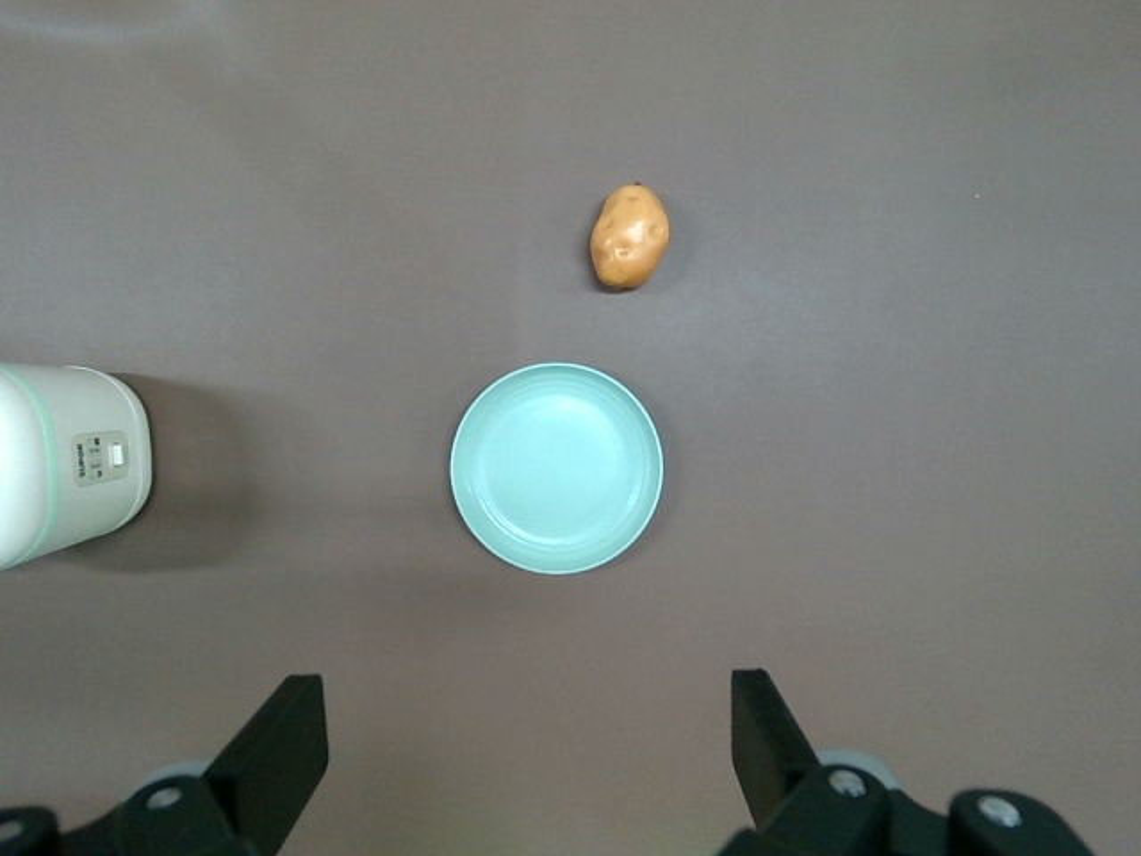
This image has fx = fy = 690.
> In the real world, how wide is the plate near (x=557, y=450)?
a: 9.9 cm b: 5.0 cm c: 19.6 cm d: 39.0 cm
c
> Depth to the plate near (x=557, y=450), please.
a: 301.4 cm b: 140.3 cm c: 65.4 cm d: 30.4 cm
c
